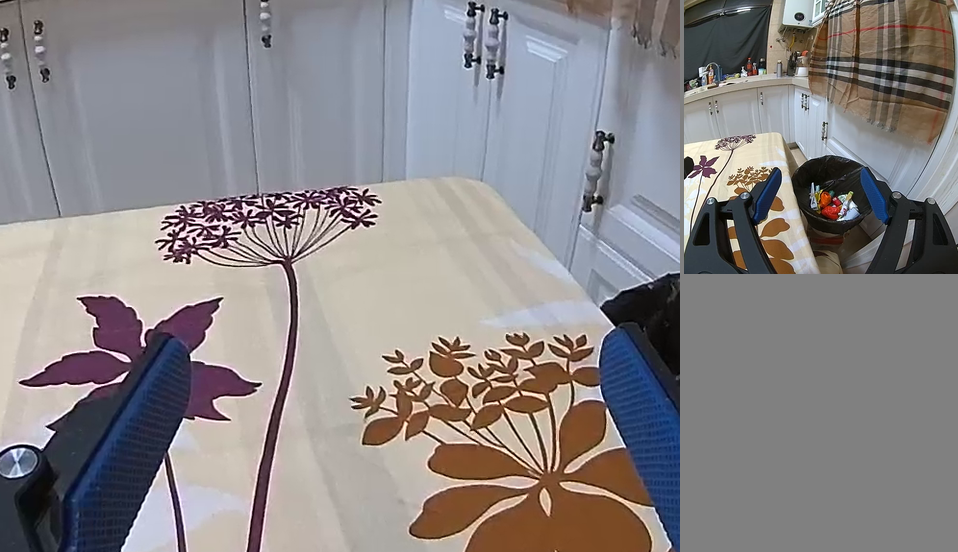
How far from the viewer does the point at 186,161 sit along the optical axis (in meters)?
1.17

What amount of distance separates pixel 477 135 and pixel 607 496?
2.832 ft

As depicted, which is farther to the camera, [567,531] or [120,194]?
[120,194]

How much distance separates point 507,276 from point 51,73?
37.71 inches

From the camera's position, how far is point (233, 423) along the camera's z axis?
28.3 centimetres

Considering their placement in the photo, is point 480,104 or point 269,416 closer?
point 269,416

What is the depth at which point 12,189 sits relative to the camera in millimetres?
1060

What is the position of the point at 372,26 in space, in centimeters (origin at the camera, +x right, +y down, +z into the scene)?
(6.2, -50.8, 112.8)

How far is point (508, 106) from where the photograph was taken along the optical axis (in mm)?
895

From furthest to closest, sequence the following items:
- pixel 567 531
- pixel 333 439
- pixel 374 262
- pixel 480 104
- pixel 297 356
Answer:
pixel 480 104, pixel 374 262, pixel 297 356, pixel 333 439, pixel 567 531

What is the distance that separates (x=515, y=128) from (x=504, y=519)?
773 millimetres

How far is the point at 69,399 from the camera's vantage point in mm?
291

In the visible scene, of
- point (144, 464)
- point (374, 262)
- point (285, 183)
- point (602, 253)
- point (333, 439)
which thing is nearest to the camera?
point (144, 464)

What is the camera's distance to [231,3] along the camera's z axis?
1011 mm

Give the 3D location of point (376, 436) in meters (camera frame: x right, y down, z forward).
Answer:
(0.016, 0.077, 0.275)

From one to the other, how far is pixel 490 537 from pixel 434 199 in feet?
0.93

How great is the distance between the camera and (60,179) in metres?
1.09

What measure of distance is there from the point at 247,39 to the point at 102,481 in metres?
1.10

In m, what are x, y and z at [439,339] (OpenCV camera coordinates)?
(0.055, 0.036, 0.328)

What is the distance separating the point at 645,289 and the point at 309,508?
36.1 cm

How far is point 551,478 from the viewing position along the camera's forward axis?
0.25 meters

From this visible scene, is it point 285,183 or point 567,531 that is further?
point 285,183

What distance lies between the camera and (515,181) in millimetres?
931
